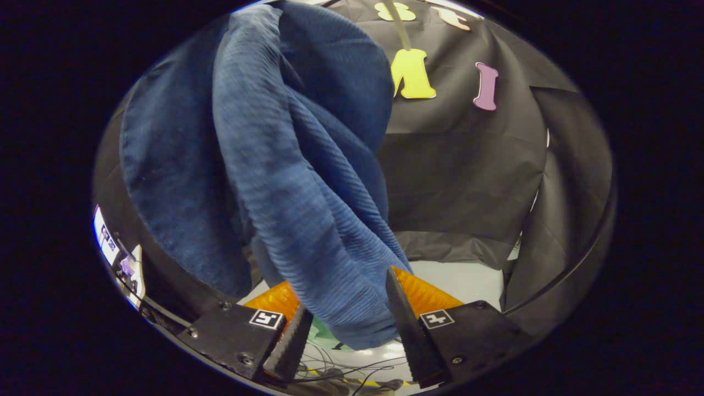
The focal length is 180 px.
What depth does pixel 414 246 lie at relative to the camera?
1.141 m

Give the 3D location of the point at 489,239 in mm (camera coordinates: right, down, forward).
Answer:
(852, 268, 831)

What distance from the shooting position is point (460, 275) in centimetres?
86.9

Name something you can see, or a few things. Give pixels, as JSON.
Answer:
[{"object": "blue garment", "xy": [264, 154]}]

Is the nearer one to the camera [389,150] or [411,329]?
[411,329]

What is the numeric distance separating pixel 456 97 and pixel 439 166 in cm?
38.7

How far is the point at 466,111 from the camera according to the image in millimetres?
536

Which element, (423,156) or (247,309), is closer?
(247,309)

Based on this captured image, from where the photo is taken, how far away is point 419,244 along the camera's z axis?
1128 mm

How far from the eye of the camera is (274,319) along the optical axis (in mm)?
59

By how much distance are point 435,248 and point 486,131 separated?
2.896 ft

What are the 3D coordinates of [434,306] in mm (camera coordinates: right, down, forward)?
(46, 67, 75)

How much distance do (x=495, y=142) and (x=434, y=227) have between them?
69.3 centimetres

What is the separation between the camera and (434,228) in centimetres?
104.1

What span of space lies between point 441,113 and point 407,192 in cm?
49.6

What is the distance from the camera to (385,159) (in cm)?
80.4

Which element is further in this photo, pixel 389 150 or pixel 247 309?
pixel 389 150

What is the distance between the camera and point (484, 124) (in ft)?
1.766
